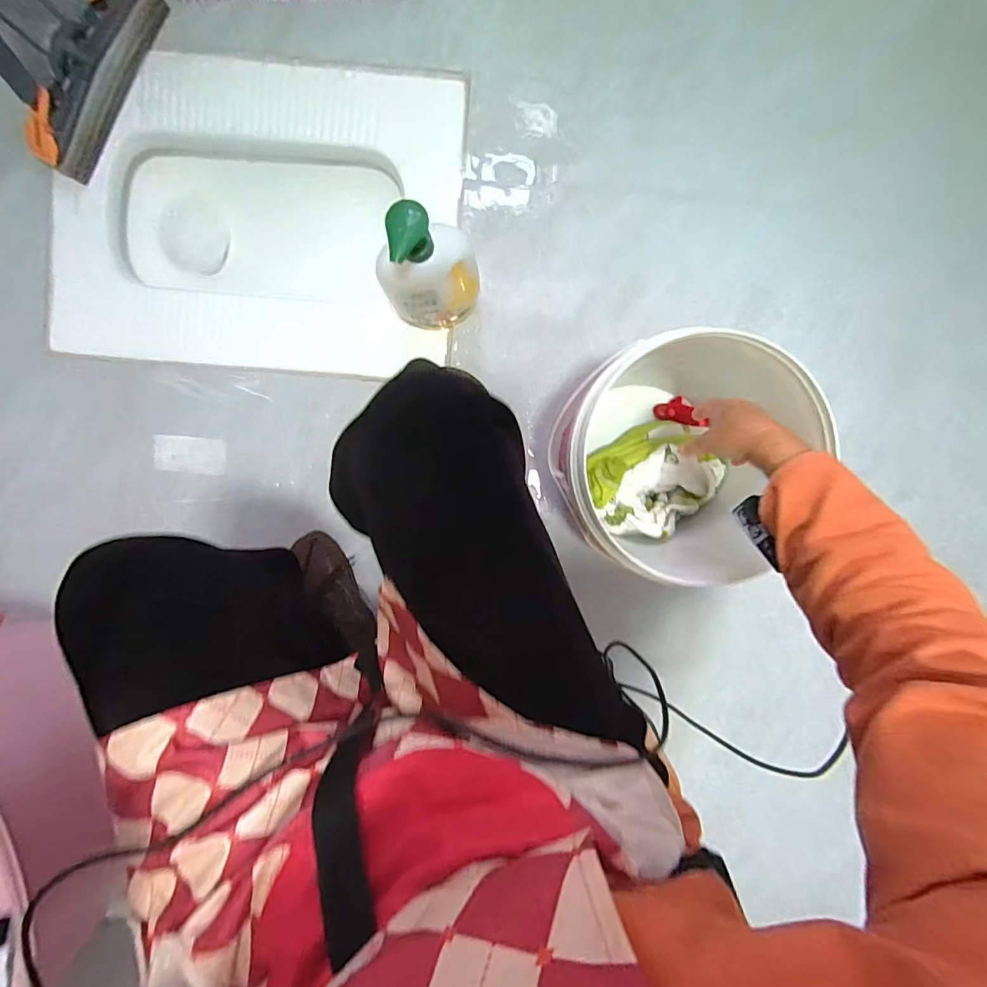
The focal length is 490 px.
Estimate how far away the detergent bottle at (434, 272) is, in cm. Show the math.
Endpoints: (418, 201), (418, 328)
True span ≈ 16.0 cm
Span in the image = 328 - 201 = 127 px
Distance = focal length · true span / span in the image = 490 · 16.0 / 127 = 61.7 cm
